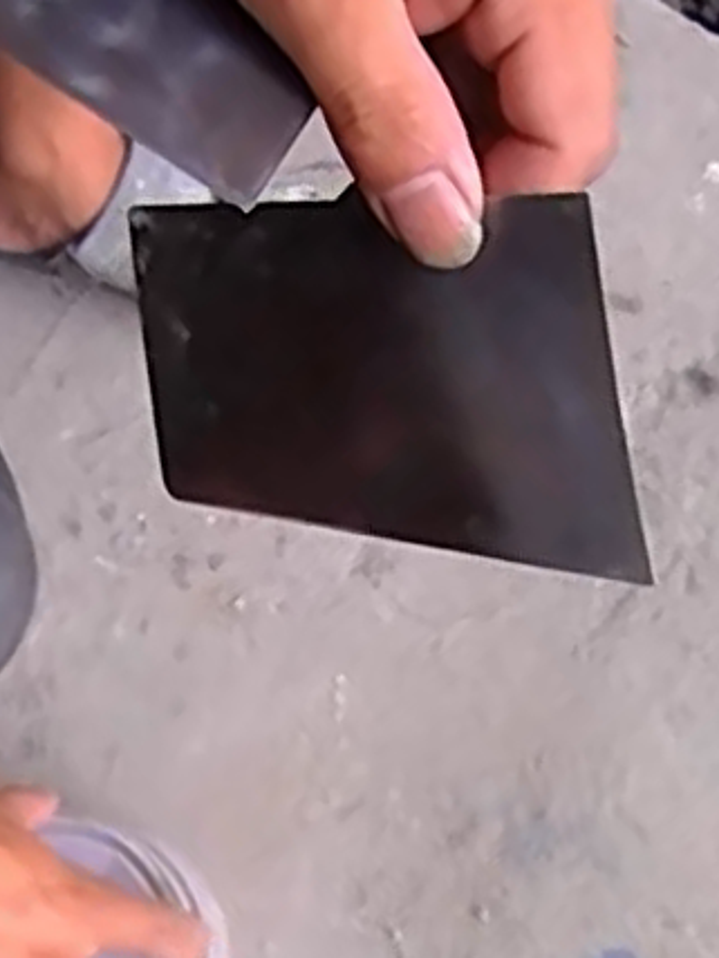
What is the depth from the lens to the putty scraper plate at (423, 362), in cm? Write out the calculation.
Opposite edges: (150, 389), (618, 389)
Actual size parallel to the image plane ≈ 10.1 cm
Size in pixels = 618 - 150 = 468 px
Focal length ≈ 1310 px
Depth = focal length · actual size / size in pixels = 1310 · 10.1 / 468 = 28.3 cm
